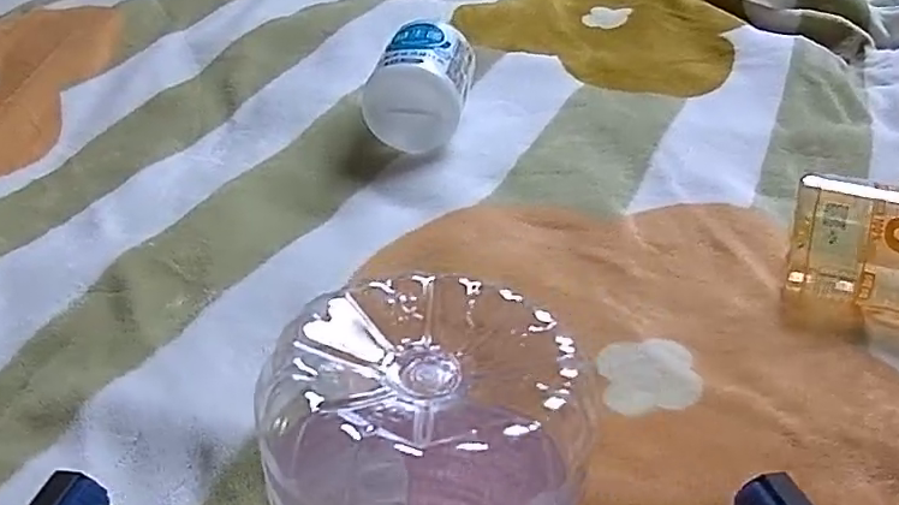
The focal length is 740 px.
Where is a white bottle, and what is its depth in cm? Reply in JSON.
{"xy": [418, 83], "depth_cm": 44.0}
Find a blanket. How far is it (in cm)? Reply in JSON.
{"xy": [200, 293], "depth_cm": 35.5}
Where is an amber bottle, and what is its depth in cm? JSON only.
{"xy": [869, 260], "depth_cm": 29.1}
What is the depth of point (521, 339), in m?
0.139
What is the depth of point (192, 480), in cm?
26.2
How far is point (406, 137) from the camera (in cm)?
45.6
